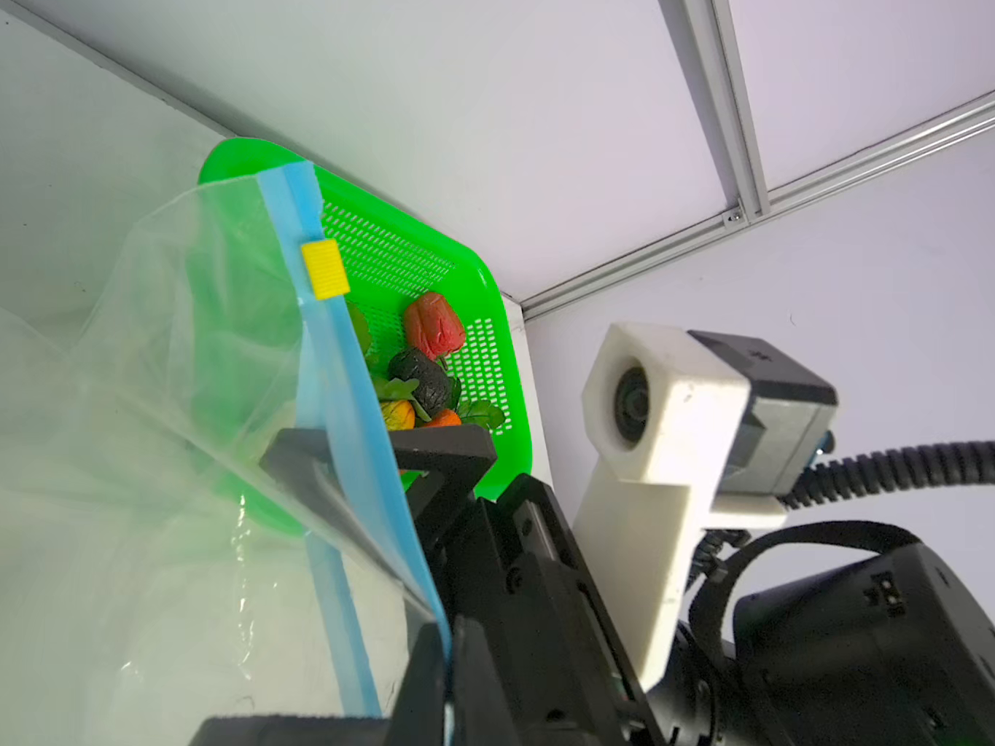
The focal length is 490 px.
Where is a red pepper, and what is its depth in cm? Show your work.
Location: (433, 326)
Edges: (413, 302), (449, 353)
Apparent size = √((449 - 413)² + (353 - 302)²) = 62 px
Physical size ≈ 6.9 cm
Distance = focal length · physical size / apparent size = 490 · 6.9 / 62 = 54.5 cm
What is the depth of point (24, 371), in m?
0.288
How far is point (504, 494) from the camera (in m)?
0.195
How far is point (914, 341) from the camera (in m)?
0.625
